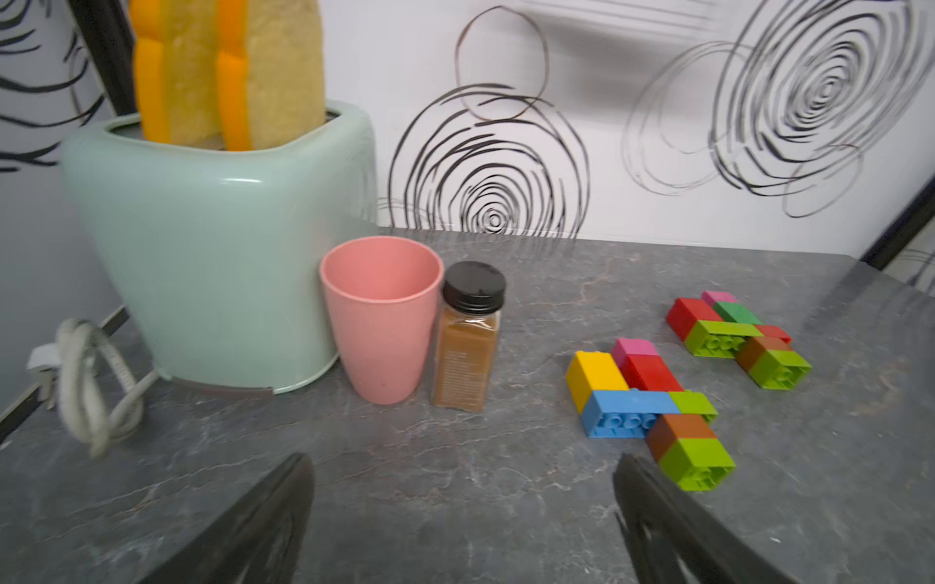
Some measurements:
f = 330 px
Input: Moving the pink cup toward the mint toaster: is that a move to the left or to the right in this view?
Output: left
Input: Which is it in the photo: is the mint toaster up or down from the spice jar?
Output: up
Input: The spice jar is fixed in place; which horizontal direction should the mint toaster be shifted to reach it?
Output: right
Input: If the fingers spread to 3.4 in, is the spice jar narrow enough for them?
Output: yes
